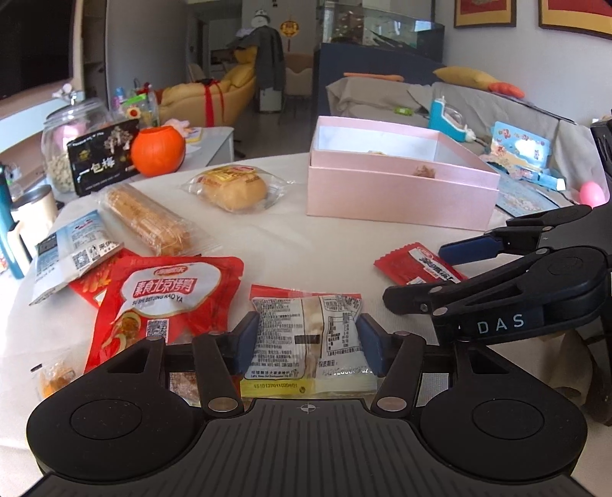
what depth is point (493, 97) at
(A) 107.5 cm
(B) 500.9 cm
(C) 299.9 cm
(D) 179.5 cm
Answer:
A
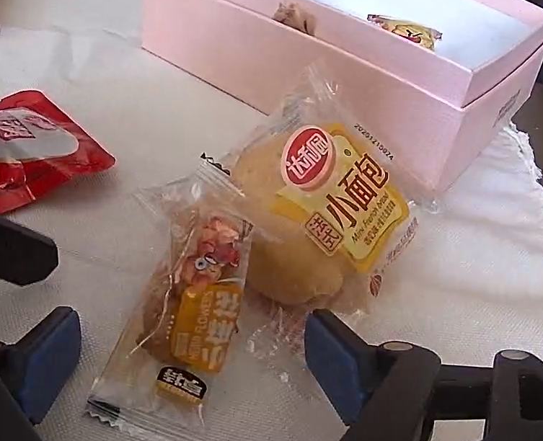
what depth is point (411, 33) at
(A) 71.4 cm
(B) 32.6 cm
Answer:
B
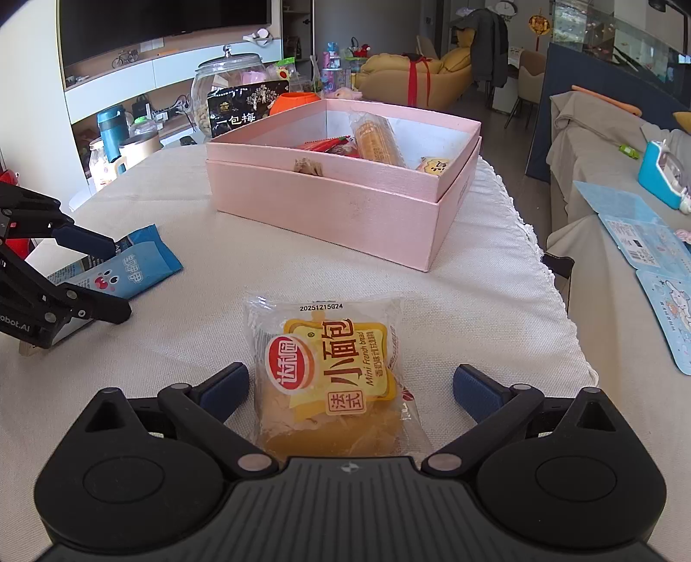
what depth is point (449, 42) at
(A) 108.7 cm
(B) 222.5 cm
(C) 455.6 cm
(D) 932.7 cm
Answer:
C
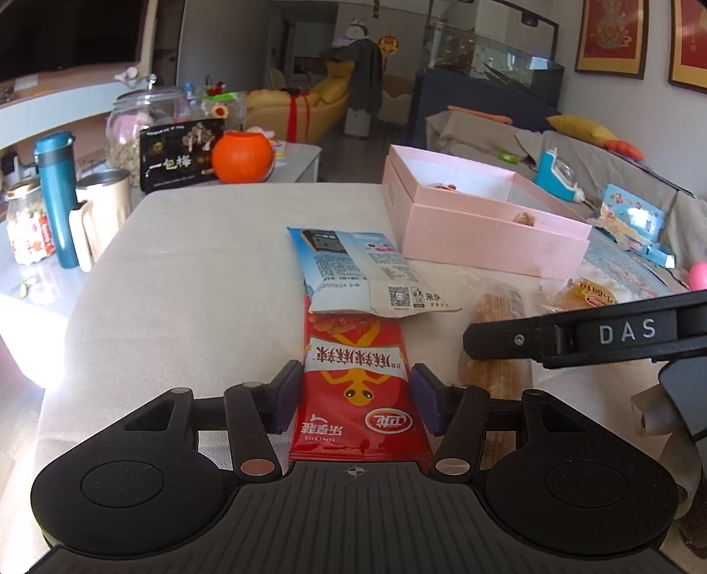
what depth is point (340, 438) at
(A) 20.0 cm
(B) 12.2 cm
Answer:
B
